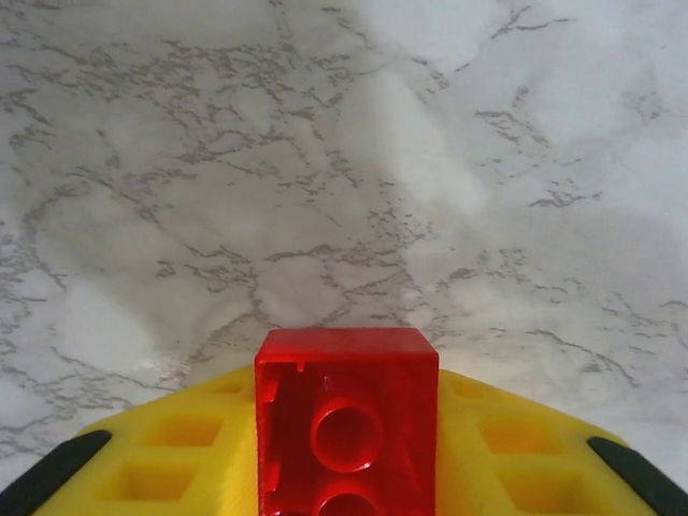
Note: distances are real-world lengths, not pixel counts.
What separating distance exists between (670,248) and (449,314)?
56mm

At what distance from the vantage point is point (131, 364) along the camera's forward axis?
0.09 m

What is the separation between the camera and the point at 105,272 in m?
0.09

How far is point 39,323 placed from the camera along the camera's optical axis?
3.56 inches

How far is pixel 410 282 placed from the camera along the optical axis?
96 mm

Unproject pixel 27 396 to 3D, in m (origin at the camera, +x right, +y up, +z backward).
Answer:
(-0.069, -0.031, -0.091)

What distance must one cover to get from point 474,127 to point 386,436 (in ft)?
0.22

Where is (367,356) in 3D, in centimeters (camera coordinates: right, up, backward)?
(0.4, -1.8, -7.4)

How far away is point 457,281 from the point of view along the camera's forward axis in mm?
96

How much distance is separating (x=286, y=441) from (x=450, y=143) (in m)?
0.07

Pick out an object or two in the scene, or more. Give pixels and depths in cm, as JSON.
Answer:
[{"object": "marble bench", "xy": [323, 161], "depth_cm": 9.2}, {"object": "red brick", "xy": [346, 414], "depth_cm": 7.4}]

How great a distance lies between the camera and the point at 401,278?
95 mm

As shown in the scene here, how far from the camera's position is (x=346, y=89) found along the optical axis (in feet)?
0.30

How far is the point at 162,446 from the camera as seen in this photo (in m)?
0.06

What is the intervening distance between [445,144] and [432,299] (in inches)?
1.38
